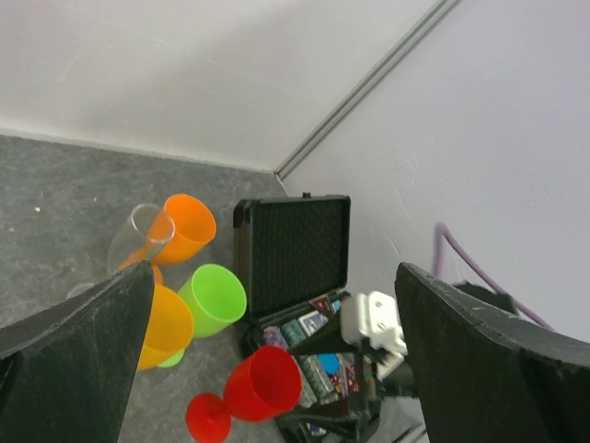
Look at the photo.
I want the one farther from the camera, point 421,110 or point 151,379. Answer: point 421,110
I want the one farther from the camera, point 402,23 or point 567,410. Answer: point 402,23
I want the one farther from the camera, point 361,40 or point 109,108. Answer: point 361,40
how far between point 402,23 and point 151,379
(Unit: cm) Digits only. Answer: 85.8
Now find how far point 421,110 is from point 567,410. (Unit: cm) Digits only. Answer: 94.7
